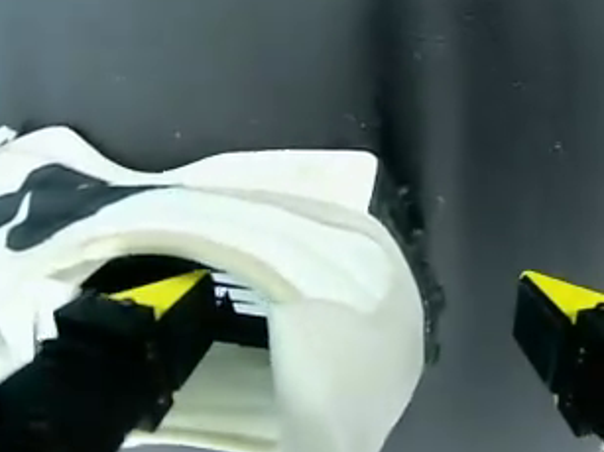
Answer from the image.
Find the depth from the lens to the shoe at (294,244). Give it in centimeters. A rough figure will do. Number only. 9
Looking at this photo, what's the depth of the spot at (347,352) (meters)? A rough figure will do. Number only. 0.08
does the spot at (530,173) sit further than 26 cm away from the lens nope
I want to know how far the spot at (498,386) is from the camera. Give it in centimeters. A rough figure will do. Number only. 19
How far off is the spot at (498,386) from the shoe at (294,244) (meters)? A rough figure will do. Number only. 0.17
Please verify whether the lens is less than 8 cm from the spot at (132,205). nope
